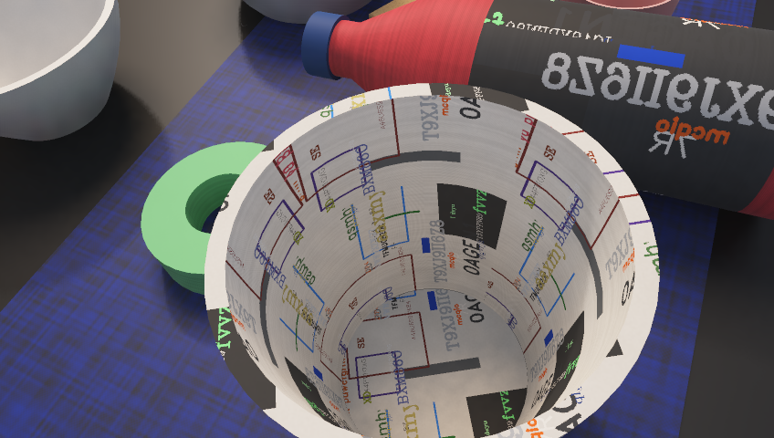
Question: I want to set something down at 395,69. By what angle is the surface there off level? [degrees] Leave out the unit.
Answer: 62

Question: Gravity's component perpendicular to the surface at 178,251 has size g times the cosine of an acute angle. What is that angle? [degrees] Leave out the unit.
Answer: 0

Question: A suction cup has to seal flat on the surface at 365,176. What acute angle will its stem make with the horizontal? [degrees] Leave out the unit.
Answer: 8

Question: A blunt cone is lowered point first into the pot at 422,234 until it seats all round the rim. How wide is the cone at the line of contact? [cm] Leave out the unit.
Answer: 9

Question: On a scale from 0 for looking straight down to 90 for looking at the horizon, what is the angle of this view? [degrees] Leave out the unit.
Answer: 35

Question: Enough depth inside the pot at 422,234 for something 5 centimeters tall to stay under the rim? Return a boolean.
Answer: true

